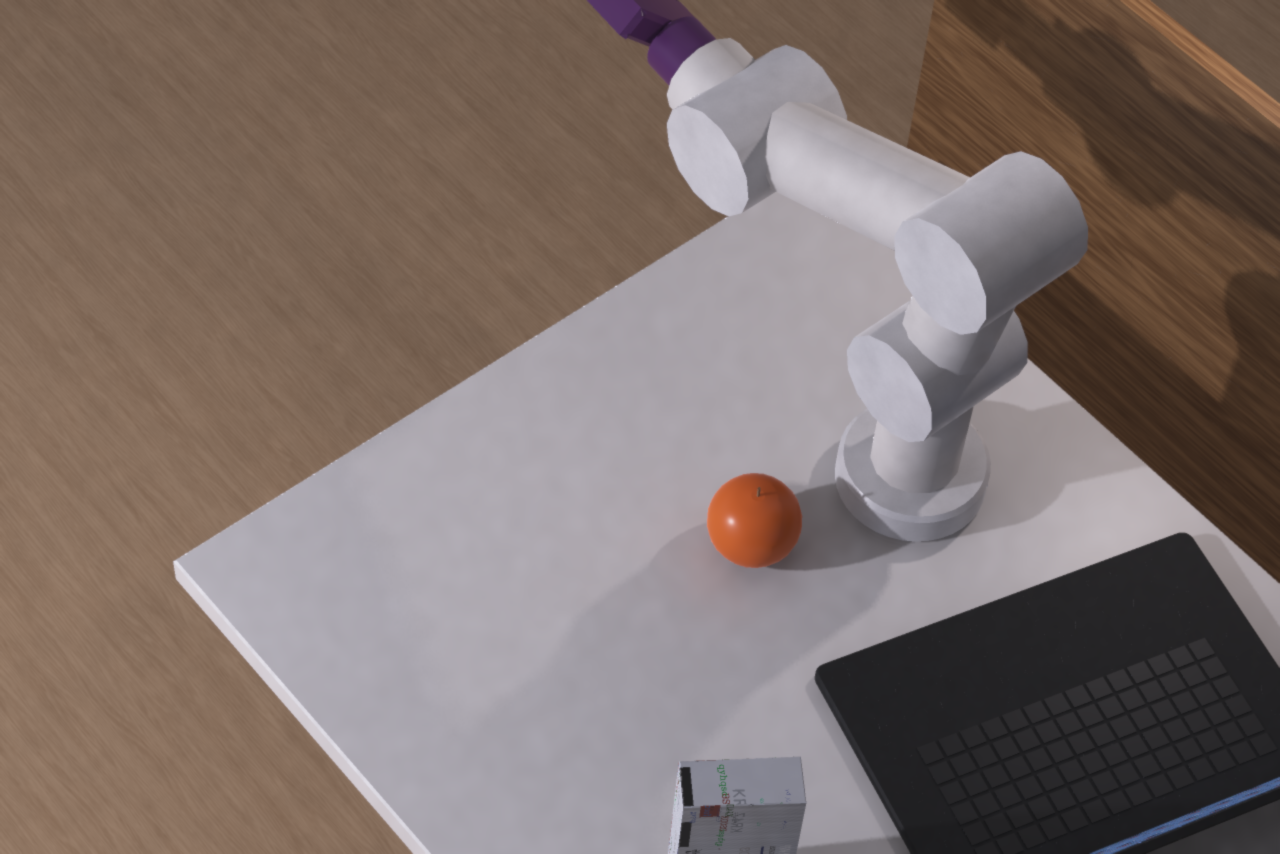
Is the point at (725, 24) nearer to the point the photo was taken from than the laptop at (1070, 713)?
No.
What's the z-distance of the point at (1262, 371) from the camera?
242 cm.
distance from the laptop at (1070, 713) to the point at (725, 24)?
187 cm.
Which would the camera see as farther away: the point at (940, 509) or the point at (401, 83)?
The point at (401, 83).
